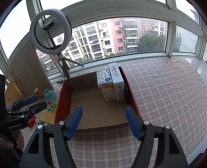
[request] For a two-finger grasp, how wide is the dotted tissue pack seen at [104, 78] in centimeters? No need to be exact. Spell it out.
[reply] Five centimetres
[request] I need the actual distance from the dotted tissue pack seen at [104, 78] to the tripod seen at [62, 60], not the on-screen one. Use centimeters. No need to be exact. Spell it out.
[reply] Twenty-nine centimetres
[request] Distance of the tripod seen at [62, 60] from the lens in centimeters? No need to be exact. Spell it out.
[reply] Thirty-nine centimetres
